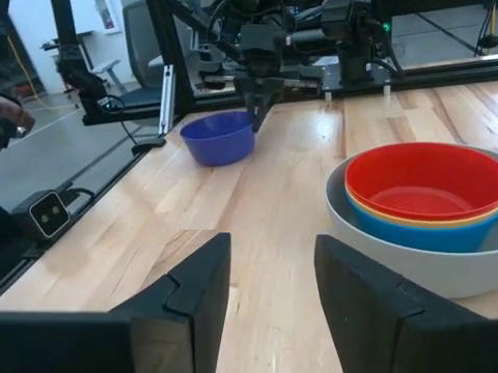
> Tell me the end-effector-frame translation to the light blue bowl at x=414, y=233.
0.103 meters right, 0.053 meters down, 0.107 meters forward
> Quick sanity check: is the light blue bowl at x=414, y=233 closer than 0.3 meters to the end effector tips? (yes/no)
yes
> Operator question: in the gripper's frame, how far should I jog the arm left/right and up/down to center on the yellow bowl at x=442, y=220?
0.118 meters right, 0.041 meters down
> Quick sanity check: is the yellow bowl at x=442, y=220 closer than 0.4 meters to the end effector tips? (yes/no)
yes
